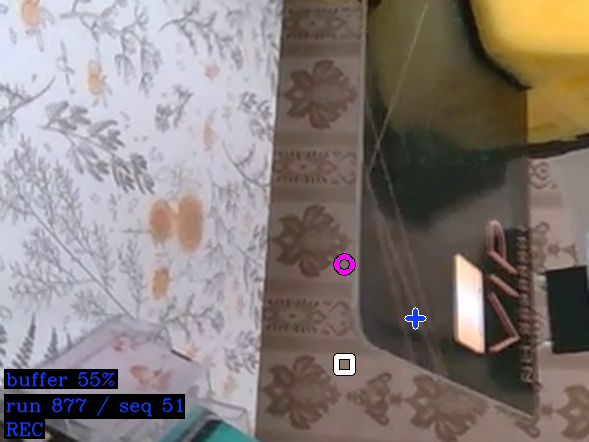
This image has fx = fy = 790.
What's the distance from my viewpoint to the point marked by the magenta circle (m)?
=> ~0.731 metres
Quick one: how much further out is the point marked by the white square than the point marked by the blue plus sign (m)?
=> ~0.630 metres
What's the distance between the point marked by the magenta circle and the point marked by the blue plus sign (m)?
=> ~0.645 metres
